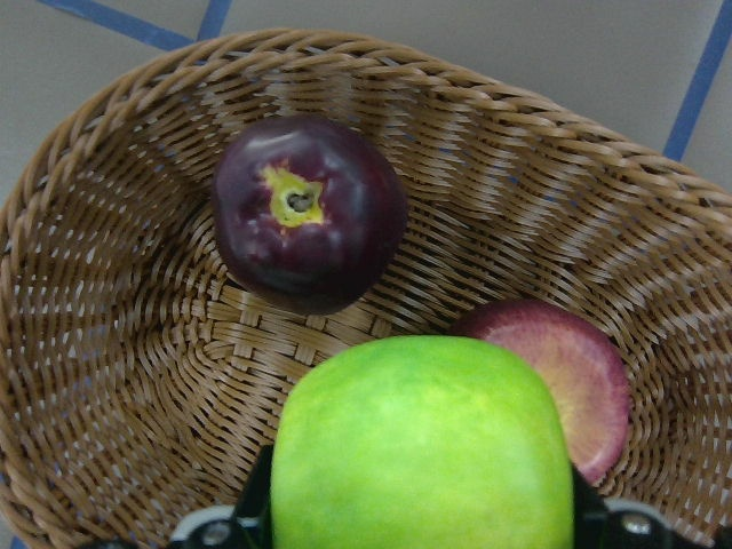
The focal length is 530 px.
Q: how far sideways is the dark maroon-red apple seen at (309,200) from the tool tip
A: 3.1 cm left
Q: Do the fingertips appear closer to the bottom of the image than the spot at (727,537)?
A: no
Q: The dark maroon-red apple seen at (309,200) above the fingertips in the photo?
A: yes
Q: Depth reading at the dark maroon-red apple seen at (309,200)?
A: 17.6 cm
